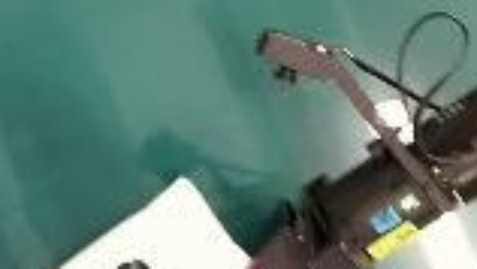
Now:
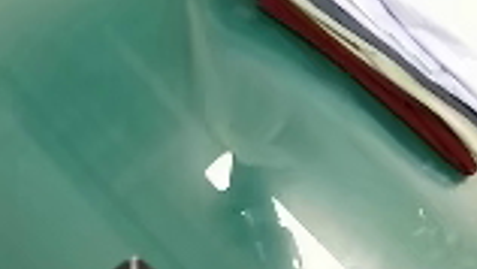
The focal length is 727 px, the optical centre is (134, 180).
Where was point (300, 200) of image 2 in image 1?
out of view
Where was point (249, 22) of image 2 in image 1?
out of view
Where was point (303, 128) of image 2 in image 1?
out of view
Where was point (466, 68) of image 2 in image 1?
out of view
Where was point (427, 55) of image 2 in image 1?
out of view
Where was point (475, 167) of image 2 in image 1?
out of view
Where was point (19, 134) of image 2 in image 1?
[351, 24]
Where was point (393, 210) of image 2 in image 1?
out of view
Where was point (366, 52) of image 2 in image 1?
out of view
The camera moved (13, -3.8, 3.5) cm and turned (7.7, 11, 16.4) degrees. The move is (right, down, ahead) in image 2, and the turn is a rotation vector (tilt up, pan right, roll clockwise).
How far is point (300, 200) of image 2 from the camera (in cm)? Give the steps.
Same point in image 1: out of view, so can't triangulate
Estimated depth ≈ 68.6 cm
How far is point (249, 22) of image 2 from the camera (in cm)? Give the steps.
Same point in image 1: out of view, so can't triangulate
Estimated depth ≈ 78.7 cm
